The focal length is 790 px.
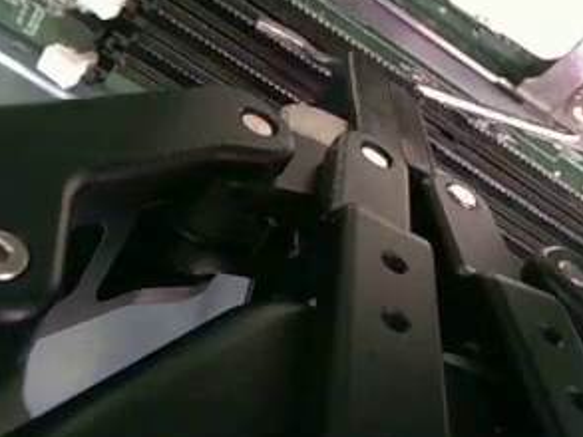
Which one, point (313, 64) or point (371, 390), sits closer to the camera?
point (371, 390)

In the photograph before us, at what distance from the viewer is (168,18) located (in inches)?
6.52

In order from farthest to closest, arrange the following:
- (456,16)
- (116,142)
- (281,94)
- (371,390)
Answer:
(281,94), (456,16), (116,142), (371,390)

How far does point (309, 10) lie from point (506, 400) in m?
0.10

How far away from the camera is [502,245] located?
0.12m

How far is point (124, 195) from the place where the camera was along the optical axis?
96 millimetres

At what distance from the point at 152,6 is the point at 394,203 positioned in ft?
0.26

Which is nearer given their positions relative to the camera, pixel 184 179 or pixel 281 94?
pixel 184 179

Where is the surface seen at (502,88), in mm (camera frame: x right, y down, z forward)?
(45, -28, 164)

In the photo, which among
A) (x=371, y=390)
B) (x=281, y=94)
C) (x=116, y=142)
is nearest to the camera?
(x=371, y=390)

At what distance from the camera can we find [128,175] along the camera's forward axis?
0.309 feet

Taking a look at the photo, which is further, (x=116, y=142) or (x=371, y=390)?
(x=116, y=142)

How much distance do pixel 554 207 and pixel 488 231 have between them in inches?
2.69

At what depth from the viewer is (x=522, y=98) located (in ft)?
0.54

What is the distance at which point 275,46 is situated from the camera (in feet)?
0.55

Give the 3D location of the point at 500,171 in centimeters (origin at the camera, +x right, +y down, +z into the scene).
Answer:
(4.8, -1.1, 17.9)

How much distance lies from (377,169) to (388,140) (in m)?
0.01

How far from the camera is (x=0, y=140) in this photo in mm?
87

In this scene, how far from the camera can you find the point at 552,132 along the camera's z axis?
0.17 m

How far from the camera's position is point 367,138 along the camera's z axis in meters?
0.13

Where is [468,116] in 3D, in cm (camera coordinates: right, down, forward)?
(4.0, -2.3, 17.4)

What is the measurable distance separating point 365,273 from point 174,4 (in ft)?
0.31
